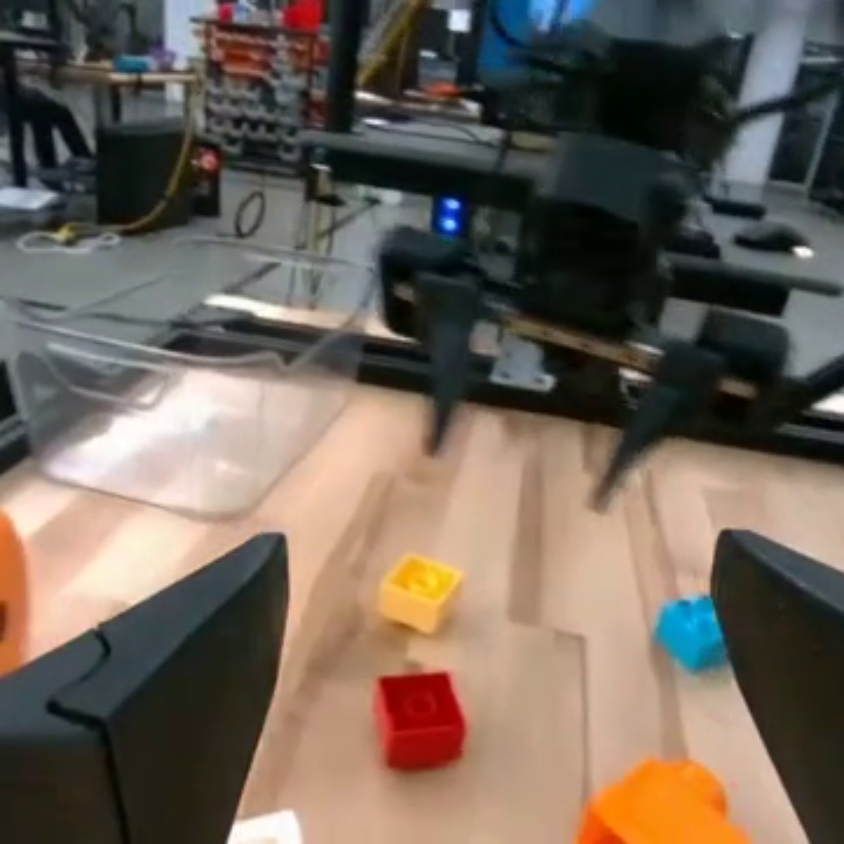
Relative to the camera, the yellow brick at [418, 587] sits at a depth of 38.5 centimetres.
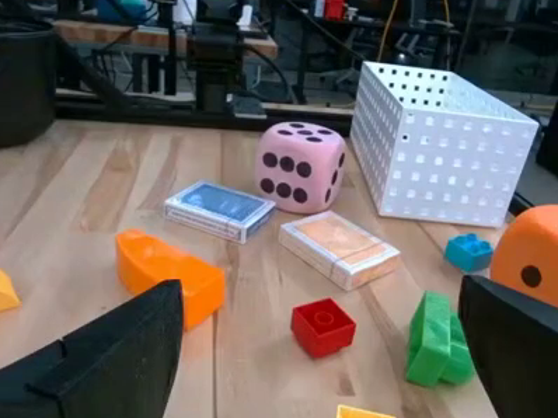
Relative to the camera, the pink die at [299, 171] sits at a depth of 46.3 centimetres.
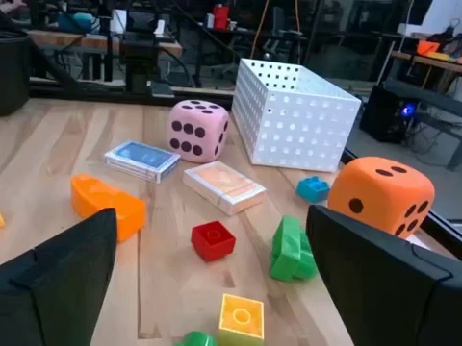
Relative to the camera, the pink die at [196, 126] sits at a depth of 45.8 centimetres.
